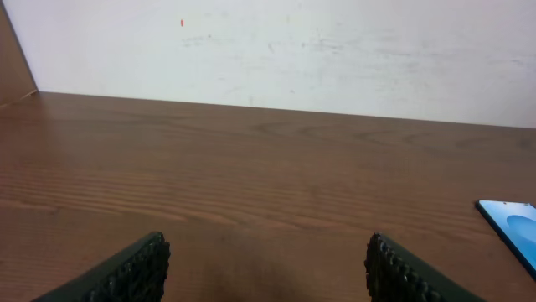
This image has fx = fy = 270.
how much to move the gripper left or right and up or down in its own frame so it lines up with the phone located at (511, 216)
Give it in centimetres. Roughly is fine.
It's 31 centimetres right and 16 centimetres down.
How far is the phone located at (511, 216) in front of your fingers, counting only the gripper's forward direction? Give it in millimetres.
About 204 millimetres.
